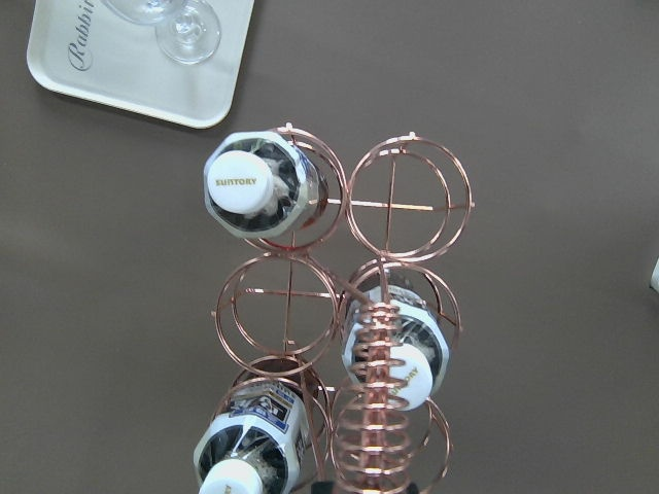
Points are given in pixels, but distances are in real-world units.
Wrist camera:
- Euclidean the point at (559, 439)–the point at (487, 128): 40.1cm
- point-to-point distance the point at (455, 232)–the point at (448, 212): 2.7cm
- the point at (376, 39) range from camera: 54.2cm
- Distance (the point at (465, 66), the point at (178, 338)): 46.7cm
- the point at (465, 66) depth: 54.6cm
- estimated depth of the point at (487, 128): 55.5cm
- the point at (448, 212) depth from viewpoint: 56.2cm
